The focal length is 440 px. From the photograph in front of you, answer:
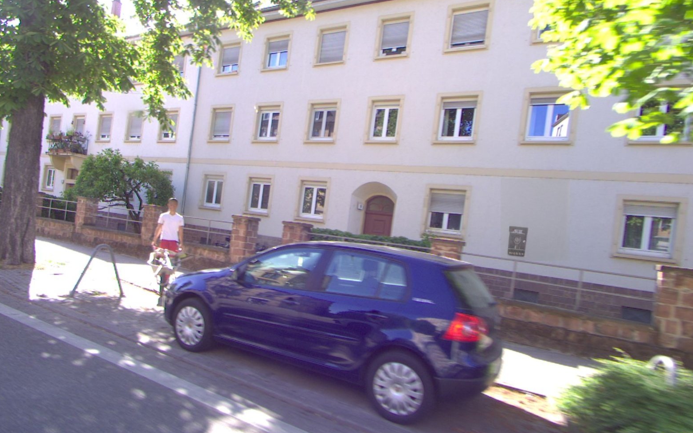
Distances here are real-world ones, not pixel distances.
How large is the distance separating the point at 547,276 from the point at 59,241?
16040 millimetres

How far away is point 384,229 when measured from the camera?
54.2 ft

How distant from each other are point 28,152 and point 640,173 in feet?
48.4

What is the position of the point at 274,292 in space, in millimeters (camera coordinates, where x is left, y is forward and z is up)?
(763, 4516, -766)

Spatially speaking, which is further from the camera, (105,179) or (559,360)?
(105,179)

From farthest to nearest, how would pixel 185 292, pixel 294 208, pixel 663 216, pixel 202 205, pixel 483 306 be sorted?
pixel 202 205 > pixel 294 208 > pixel 663 216 > pixel 185 292 > pixel 483 306

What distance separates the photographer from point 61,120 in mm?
26430

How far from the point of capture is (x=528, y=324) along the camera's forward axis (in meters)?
7.74

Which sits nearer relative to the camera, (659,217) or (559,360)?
(559,360)

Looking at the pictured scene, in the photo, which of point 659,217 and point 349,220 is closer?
point 659,217

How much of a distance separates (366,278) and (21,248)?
740cm

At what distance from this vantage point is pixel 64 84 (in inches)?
325

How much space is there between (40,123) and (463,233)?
38.7 ft

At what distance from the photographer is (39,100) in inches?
328

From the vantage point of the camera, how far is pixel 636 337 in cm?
709

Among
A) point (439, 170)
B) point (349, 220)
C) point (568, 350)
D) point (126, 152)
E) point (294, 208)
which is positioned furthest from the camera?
point (126, 152)

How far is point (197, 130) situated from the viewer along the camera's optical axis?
67.9 ft

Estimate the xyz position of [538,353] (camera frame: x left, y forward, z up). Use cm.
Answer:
(-312, 726, -215)

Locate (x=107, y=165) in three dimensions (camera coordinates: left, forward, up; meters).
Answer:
(9.63, 17.16, 1.97)

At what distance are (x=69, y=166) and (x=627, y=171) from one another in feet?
90.7

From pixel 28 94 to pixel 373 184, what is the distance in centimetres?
1081

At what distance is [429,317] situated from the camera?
382 centimetres

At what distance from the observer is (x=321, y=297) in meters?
4.27
